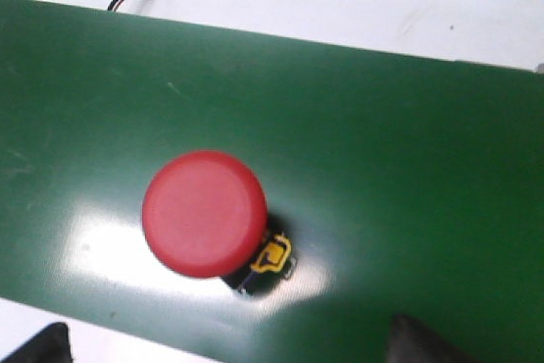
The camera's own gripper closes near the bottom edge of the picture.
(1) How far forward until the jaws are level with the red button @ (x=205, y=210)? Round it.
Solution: roughly 0.03 meters
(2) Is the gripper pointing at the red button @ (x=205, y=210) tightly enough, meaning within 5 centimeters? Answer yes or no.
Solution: yes
